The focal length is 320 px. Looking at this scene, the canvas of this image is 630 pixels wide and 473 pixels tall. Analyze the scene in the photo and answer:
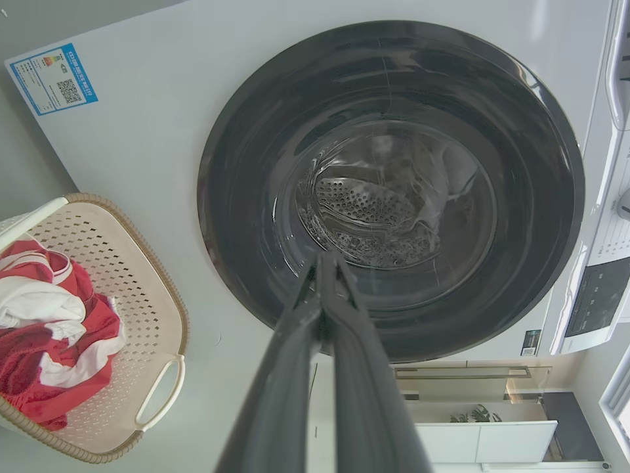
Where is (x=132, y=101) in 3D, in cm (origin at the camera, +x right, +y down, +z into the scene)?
(-23.7, -17.6, 42.0)

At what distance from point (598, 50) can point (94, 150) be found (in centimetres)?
63.6

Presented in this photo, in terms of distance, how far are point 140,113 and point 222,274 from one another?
0.810 ft

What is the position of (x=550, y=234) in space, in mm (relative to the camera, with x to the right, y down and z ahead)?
(292, -3, 388)

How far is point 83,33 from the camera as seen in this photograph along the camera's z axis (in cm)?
39.1

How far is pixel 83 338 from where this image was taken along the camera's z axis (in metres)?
0.46

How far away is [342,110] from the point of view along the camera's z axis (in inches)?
15.34

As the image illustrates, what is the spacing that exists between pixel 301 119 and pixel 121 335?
44.3 cm

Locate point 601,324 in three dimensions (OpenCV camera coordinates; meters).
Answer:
(0.514, 0.157, 0.542)

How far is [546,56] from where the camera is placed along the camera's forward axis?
33.1 cm

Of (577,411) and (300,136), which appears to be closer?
(300,136)

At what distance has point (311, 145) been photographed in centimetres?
42.9

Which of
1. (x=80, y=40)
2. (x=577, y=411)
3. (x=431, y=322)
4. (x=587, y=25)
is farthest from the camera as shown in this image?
(x=577, y=411)

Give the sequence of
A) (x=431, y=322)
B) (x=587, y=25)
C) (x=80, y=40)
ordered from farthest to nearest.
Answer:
(x=431, y=322), (x=80, y=40), (x=587, y=25)

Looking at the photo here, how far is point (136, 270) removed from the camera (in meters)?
0.48

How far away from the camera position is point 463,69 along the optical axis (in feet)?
1.08

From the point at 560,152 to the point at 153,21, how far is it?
482 mm

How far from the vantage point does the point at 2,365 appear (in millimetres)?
330

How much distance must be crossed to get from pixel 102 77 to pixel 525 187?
0.55 metres

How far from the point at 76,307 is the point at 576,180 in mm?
640

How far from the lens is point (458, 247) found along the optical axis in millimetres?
472

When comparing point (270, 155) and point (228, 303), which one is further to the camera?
point (228, 303)
